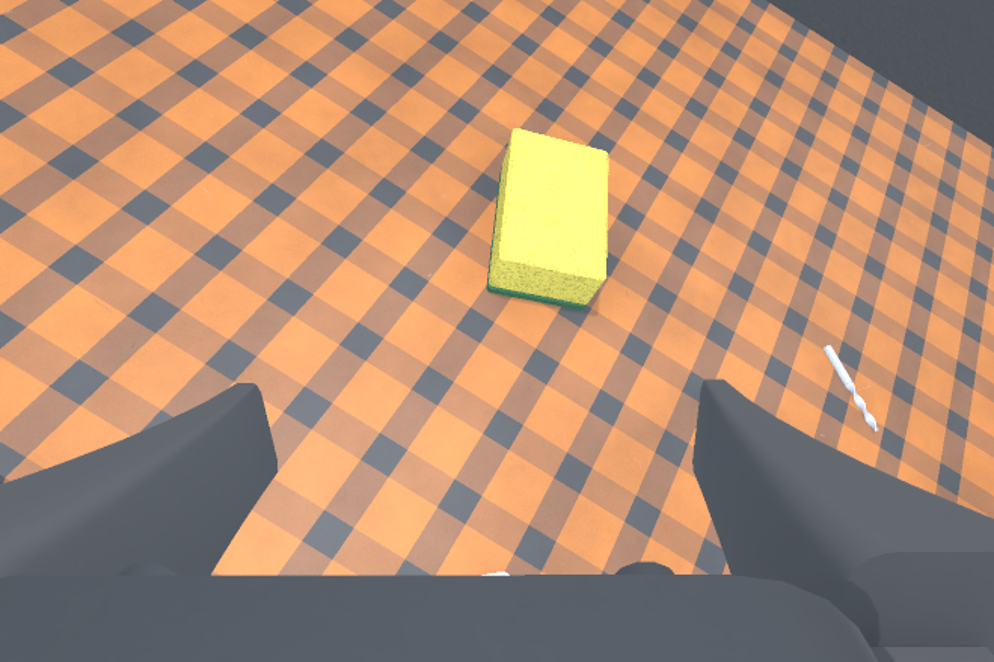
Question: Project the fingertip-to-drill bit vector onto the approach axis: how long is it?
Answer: 23.5 cm in the pointing direction.

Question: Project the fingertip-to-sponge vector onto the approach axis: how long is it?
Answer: 21.8 cm in the pointing direction.

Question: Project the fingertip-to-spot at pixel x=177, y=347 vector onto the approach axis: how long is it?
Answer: 15.5 cm in the pointing direction.

